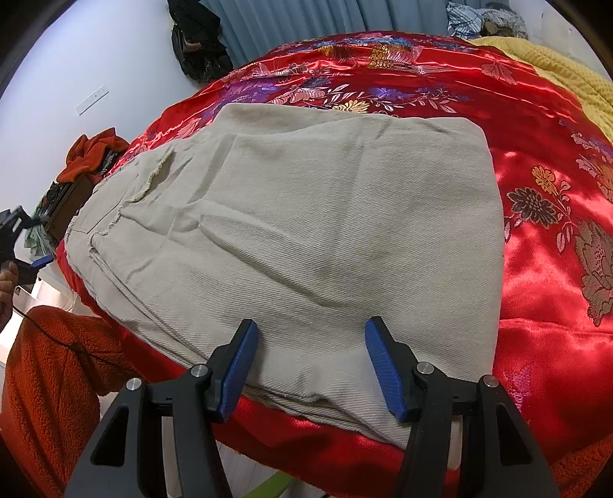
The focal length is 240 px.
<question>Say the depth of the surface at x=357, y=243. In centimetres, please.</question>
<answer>around 10.9cm</answer>
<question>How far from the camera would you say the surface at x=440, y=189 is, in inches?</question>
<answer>around 4.3in</answer>
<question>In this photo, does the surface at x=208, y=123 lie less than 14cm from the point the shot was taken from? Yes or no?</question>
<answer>no</answer>
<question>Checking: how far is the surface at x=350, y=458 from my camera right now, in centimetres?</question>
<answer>around 7.7cm</answer>
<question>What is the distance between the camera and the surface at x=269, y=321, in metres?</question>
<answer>around 0.106m</answer>
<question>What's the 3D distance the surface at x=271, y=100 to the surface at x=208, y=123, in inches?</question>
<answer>around 4.5in</answer>
